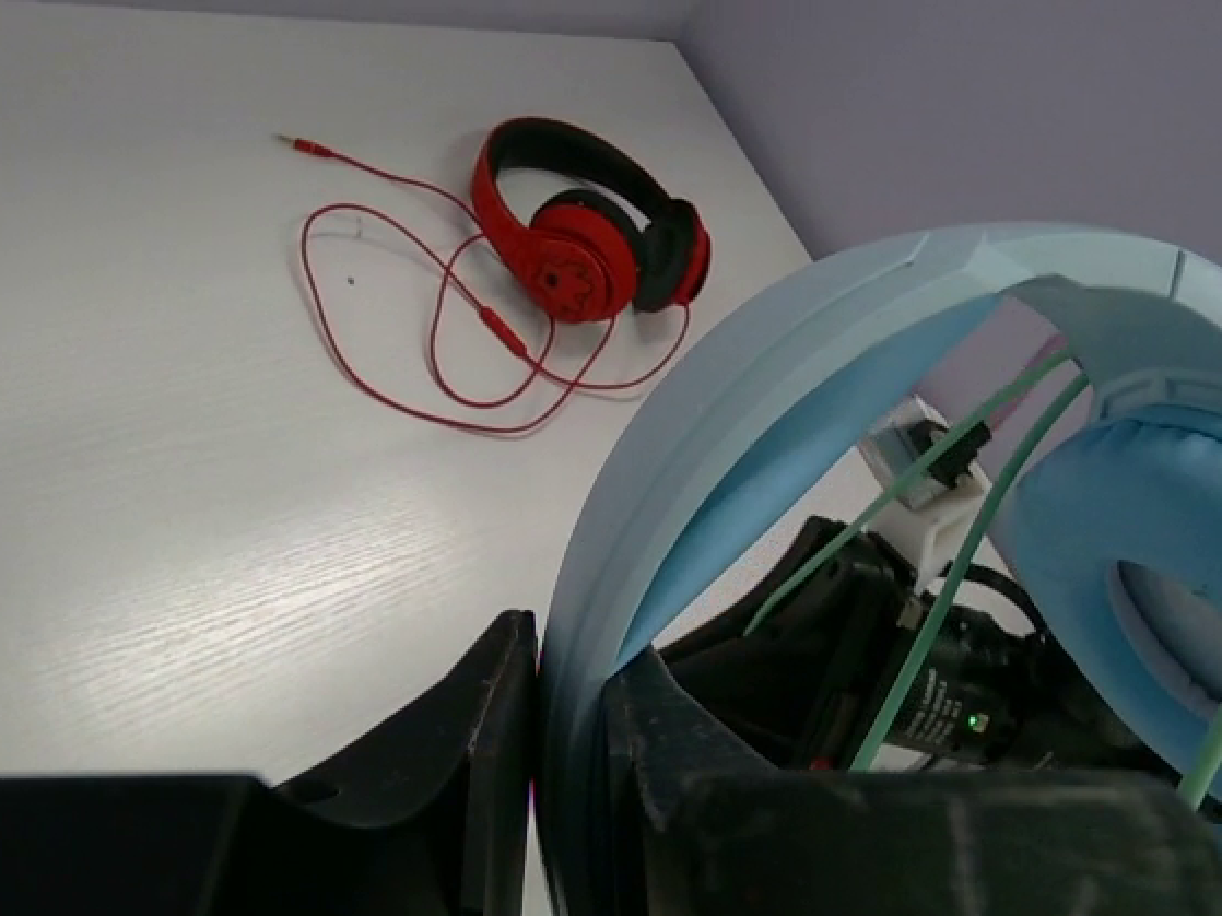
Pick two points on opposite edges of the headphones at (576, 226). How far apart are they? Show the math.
Real span: about 17.7 cm
Endpoints: (480, 154), (681, 305)
Apparent span = sqrt((681 - 480)^2 + (305 - 154)^2) = 251 px
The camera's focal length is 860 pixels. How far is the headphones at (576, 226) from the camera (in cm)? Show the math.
Distance = focal length * real span / apparent span = 860 * 17.7 / 251 = 60.6 cm
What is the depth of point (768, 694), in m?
0.326
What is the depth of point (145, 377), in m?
0.456
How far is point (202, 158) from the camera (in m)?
0.531
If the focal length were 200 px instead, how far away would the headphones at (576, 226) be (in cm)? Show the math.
Distance = focal length * real span / apparent span = 200 * 17.7 / 251 = 14.1 cm
